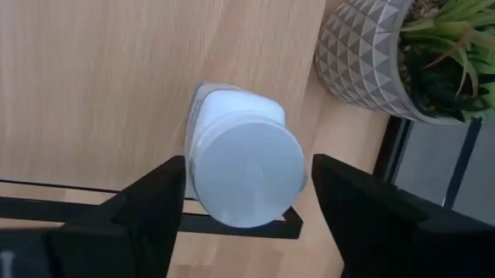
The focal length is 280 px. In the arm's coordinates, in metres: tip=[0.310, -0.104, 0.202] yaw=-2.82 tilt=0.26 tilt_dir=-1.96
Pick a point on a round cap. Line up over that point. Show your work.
Round cap: at (248, 161)
Where the gripper would land: (249, 172)
Gap right in the picture ≈ -0.004 m
Gap up in the picture ≈ 0.009 m
Picture right, in the arm's axes = (cos(yaw), sin(yaw)) = (cos(-2.82), sin(-2.82)) = (-0.949, -0.316)
Picture up, in the arm's axes = (-sin(yaw), cos(yaw)) = (0.316, -0.949)
Move = gap right × picture right + gap up × picture up = -0.004 × (-0.949, -0.316) + 0.009 × (0.316, -0.949) = (0.007, -0.007) m
Target = tip + move = (0.310, -0.104) + (0.007, -0.007) = (0.317, -0.111) m
Length of the move = √(0.007² + (-0.007)²) = 0.010 m
Lined up to begin with (within 0.02 m)? 0.010 < 0.02, so yes
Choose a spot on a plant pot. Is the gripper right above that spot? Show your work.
Plant pot: at (357, 42)
Where the gripper would land: (249, 172)
Gap right in the picture ≈ 0.132 m
Gap up in the picture ≈ 0.069 m
Picture right, in the arm's axes = (cos(yaw), sin(yaw)) = (cos(-2.82), sin(-2.82)) = (-0.949, -0.316)
Picture up, in the arm's axes = (-sin(yaw), cos(yaw)) = (0.316, -0.949)
Move = gap right × picture right + gap up × picture up = 0.132 × (-0.949, -0.316) + 0.069 × (0.316, -0.949) = (-0.103, -0.107) m
Target = tip + move = (0.310, -0.104) + (-0.103, -0.107) = (0.207, -0.211) m
Length of the move = √((-0.103)² + (-0.107)²) = 0.149 m
Lined up (within 0.02 m)? 0.149 ≥ 0.02, so no
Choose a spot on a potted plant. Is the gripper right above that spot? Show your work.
Potted plant: at (405, 52)
Where the gripper would land: (249, 172)
Gap right in the picture ≈ 0.146 m
Gap up in the picture ≈ 0.058 m
Picture right, in the arm's axes = (cos(yaw), sin(yaw)) = (cos(-2.82), sin(-2.82)) = (-0.949, -0.316)
Picture up, in the arm's axes = (-sin(yaw), cos(yaw)) = (0.316, -0.949)
Move = gap right × picture right + gap up × picture up = 0.146 × (-0.949, -0.316) + 0.058 × (0.316, -0.949) = (-0.120, -0.101) m
Target = tip + move = (0.310, -0.104) + (-0.120, -0.101) = (0.190, -0.205) m
Length of the move = √((-0.120)² + (-0.101)²) = 0.157 m
Lined up (within 0.02 m)? 0.157 ≥ 0.02, so no
